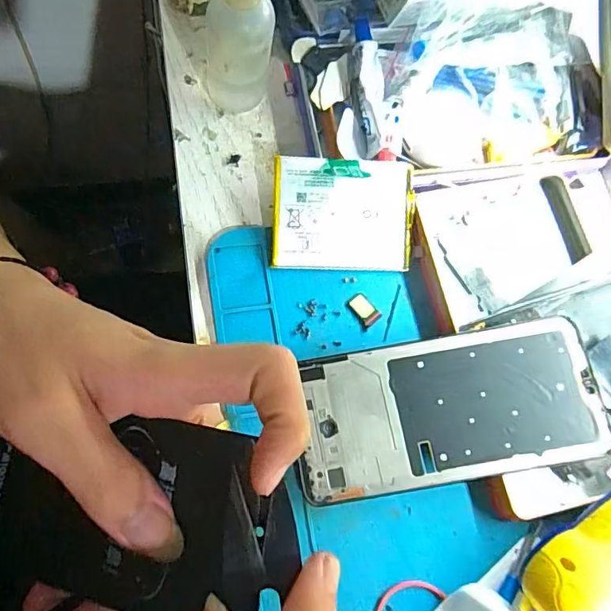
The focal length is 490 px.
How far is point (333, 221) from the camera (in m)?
0.274
